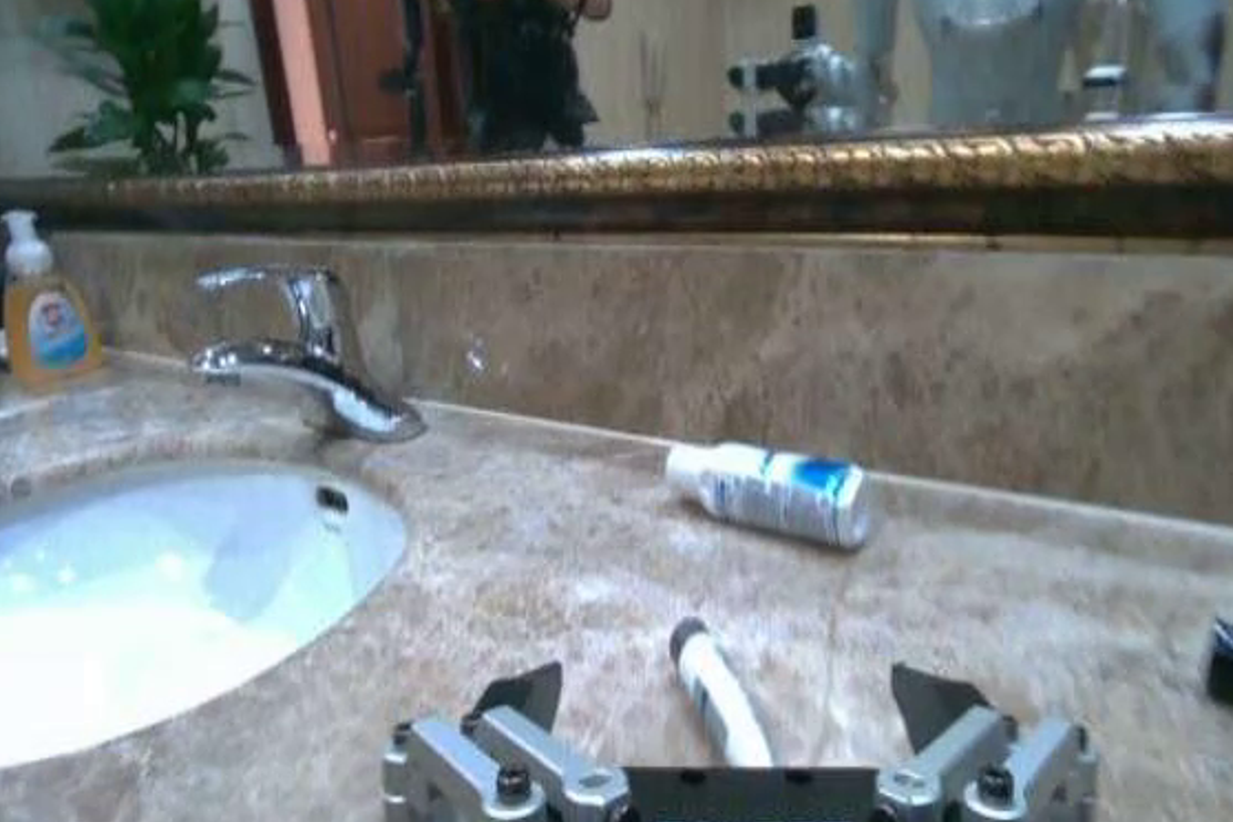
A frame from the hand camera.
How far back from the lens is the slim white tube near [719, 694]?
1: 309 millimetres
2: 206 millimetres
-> 1
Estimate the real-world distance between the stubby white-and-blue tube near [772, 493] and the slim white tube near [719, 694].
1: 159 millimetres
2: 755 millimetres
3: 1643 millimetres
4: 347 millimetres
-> 1
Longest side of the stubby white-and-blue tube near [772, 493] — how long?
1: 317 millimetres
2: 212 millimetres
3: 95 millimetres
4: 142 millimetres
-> 4
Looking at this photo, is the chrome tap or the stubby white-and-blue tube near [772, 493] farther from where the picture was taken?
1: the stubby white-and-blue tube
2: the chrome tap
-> 2
